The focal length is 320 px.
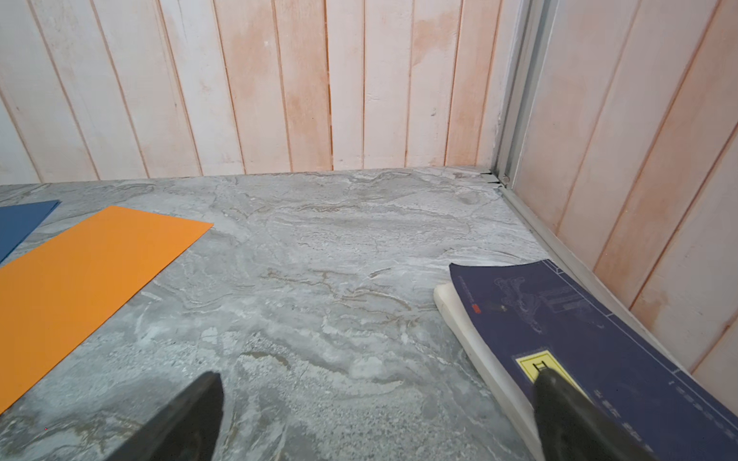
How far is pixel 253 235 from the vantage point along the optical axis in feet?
1.215

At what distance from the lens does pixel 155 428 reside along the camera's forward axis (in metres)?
0.077

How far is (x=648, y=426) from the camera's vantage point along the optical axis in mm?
193

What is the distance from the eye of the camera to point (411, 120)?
468 mm

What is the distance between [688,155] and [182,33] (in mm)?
553

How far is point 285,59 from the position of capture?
41.6cm

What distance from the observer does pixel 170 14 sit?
1.261 feet

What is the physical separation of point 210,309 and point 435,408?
197 mm

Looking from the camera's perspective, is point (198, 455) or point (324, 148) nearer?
point (198, 455)

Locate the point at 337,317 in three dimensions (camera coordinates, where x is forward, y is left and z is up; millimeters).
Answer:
(278, 27, -67)

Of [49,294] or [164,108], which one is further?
[164,108]

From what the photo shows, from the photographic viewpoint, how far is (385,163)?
49.9 centimetres

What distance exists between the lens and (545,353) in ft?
0.748

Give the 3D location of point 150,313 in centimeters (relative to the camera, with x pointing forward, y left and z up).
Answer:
(28.3, 18.4, -6.4)

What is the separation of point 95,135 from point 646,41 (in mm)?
662

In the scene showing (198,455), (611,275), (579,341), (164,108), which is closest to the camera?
(198,455)

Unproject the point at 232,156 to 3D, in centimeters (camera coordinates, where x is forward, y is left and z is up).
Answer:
(47.7, 20.1, 10.3)

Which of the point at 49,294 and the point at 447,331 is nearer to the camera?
the point at 447,331

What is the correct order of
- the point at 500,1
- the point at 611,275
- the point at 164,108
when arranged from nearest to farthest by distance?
1. the point at 611,275
2. the point at 500,1
3. the point at 164,108

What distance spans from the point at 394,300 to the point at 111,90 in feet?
1.462

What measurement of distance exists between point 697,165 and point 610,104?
11.0 centimetres

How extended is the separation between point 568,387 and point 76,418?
0.280 m

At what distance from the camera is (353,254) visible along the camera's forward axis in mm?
342
